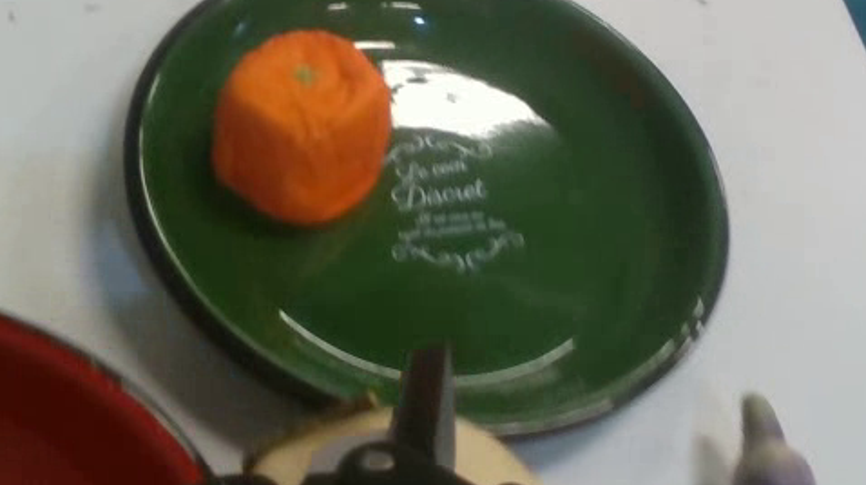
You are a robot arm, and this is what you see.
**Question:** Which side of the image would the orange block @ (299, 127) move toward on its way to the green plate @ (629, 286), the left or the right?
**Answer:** Right.

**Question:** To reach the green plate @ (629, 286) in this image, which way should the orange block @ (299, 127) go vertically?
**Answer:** Down.

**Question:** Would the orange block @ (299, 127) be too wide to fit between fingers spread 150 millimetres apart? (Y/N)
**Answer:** N.

